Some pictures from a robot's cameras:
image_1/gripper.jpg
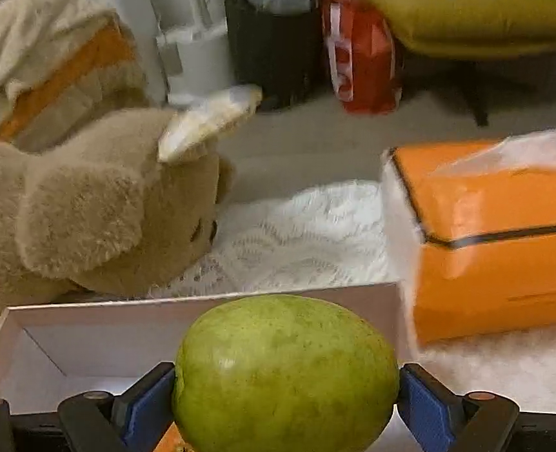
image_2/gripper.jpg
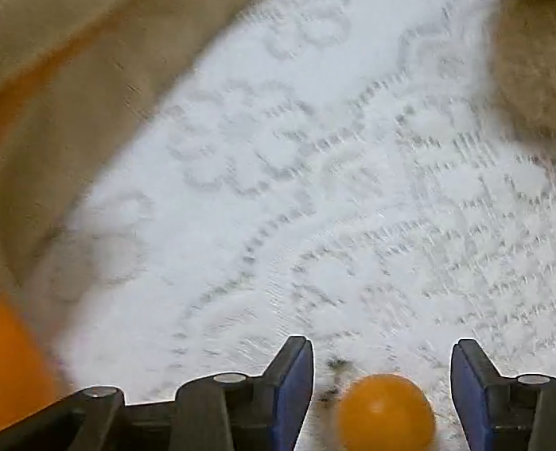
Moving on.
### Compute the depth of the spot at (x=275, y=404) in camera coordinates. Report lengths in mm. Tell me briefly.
Maybe 102 millimetres.

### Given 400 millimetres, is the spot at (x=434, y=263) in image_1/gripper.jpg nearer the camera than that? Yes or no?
yes

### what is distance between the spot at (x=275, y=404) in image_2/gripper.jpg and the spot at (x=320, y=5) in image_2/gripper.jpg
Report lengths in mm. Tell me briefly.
About 225 millimetres.

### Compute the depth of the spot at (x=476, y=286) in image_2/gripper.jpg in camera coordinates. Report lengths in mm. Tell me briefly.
I'd say 200 millimetres.

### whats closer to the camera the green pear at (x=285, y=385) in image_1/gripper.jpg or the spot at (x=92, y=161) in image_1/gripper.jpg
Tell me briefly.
the green pear at (x=285, y=385) in image_1/gripper.jpg

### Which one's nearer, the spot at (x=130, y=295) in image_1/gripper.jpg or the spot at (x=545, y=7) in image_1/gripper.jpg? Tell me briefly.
The spot at (x=130, y=295) in image_1/gripper.jpg.

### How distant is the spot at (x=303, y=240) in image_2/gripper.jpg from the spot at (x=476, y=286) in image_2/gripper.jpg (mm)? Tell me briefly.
About 63 millimetres.

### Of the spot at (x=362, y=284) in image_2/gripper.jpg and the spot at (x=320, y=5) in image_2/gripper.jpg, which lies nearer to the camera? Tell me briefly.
The spot at (x=362, y=284) in image_2/gripper.jpg is in front.

